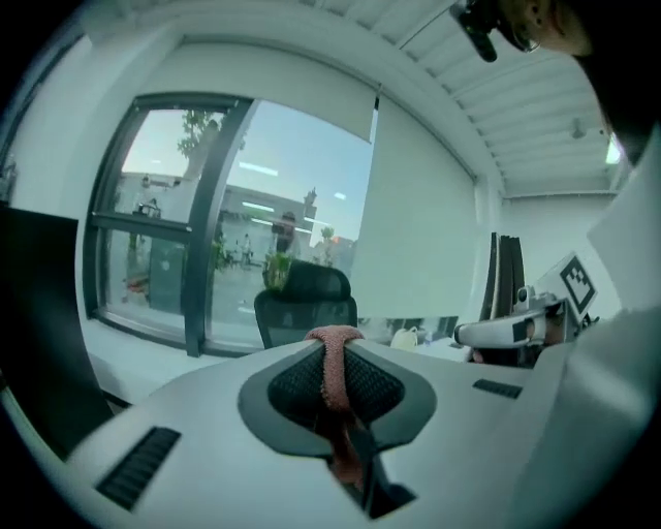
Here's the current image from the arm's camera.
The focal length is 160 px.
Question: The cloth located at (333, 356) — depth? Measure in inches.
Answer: 3.8

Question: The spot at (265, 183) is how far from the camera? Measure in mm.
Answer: 796

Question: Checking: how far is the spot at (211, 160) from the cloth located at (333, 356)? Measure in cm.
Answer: 103.0

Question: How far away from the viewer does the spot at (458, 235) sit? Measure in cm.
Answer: 137.5

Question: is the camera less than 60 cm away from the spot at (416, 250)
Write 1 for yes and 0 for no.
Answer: 0

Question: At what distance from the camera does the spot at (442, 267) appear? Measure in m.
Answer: 1.293

